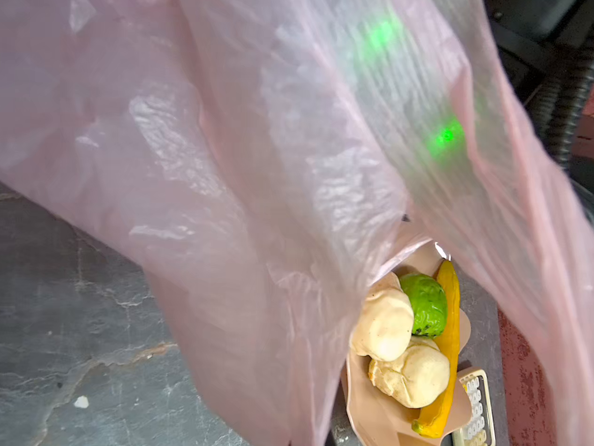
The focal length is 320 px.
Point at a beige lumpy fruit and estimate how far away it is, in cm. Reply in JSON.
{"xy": [379, 338], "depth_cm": 28.1}
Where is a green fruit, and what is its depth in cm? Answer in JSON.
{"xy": [420, 287], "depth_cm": 33.9}
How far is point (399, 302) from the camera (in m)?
0.291
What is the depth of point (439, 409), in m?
0.324
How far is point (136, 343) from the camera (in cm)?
19.4
